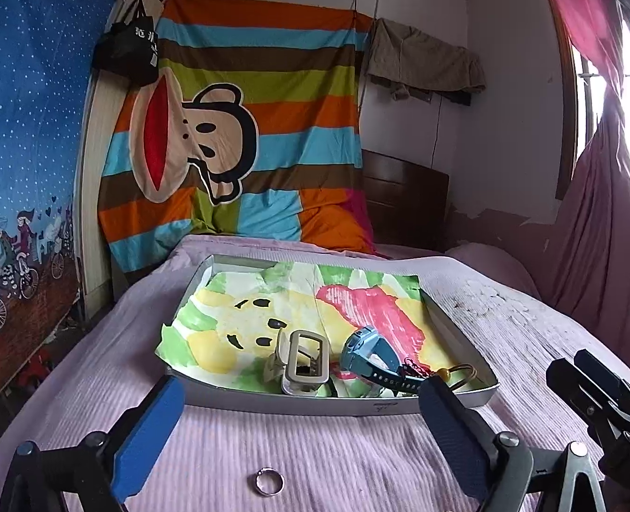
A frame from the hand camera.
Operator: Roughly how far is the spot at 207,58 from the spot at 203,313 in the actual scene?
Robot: 1537 mm.
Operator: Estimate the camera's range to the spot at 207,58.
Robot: 1219 mm.
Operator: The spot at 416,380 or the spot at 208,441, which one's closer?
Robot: The spot at 208,441.
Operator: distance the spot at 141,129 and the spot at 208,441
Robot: 1355 mm.
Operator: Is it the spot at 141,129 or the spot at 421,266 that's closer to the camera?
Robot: The spot at 421,266.
